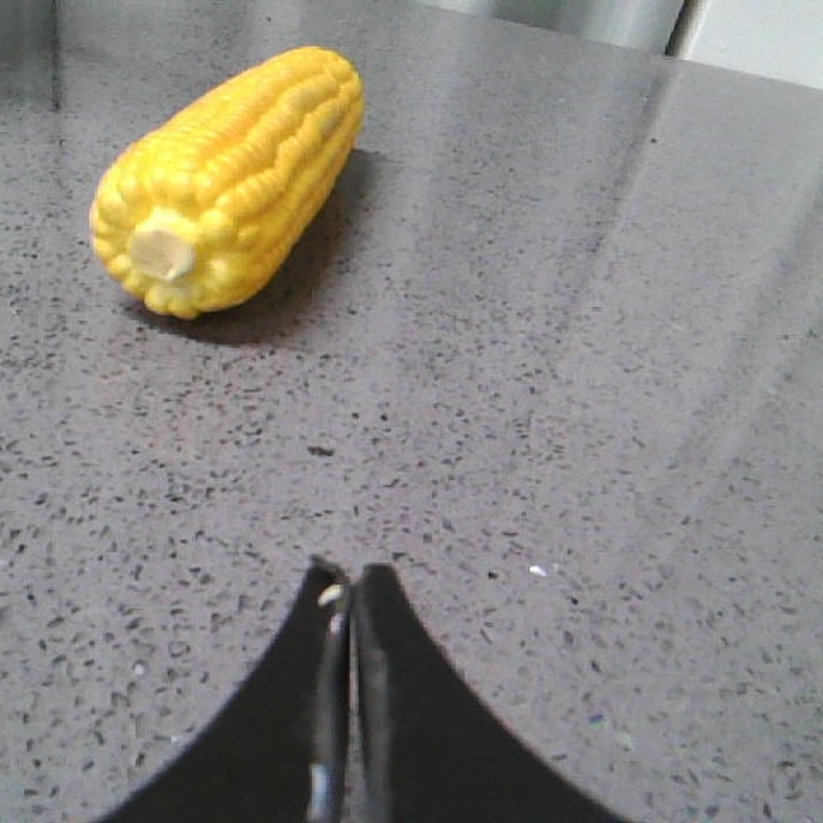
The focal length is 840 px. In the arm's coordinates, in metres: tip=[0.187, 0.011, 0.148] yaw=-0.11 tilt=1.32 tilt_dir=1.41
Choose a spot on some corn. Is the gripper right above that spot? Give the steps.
Corn: pixel (203, 206)
Going straight down, the gripper lands at: (320, 764)
Gap right in the image ~ -0.038 m
Gap up in the image ~ 0.116 m
Image right, in the arm's axes = (cos(yaw), sin(yaw)) = (cos(-0.11), sin(-0.11)) = (0.994, -0.110)
Image up, in the arm's axes = (-sin(yaw), cos(yaw)) = (0.110, 0.994)
Move = gap right * image right + gap up * image up = -0.038 * (0.994, -0.110) + 0.116 * (0.110, 0.994) = (-0.025, 0.119) m
Goal = tip + move = (0.187, 0.011) + (-0.025, 0.119) = (0.162, 0.130) m
Length of the move = sqrt((-0.025)**2 + 0.119**2) = 0.122 m
Lined up (within 0.02 m)? 0.122 >= 0.02, so no
